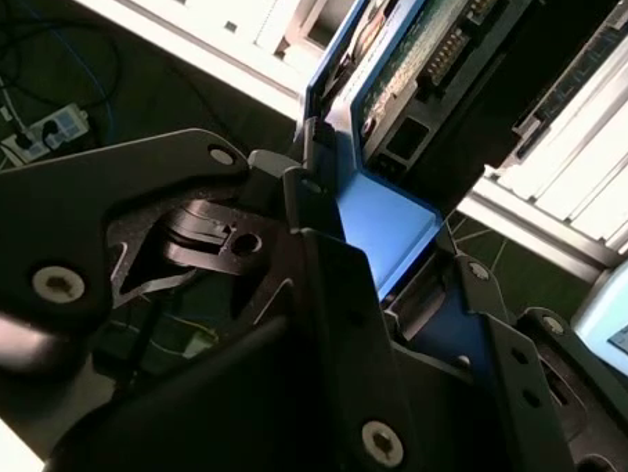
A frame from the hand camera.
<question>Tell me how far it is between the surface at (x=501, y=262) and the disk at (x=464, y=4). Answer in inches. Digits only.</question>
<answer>57.6</answer>
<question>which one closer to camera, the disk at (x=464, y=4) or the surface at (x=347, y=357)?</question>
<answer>surface at (x=347, y=357)</answer>
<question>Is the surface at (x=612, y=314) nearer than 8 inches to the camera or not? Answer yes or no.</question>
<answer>no</answer>
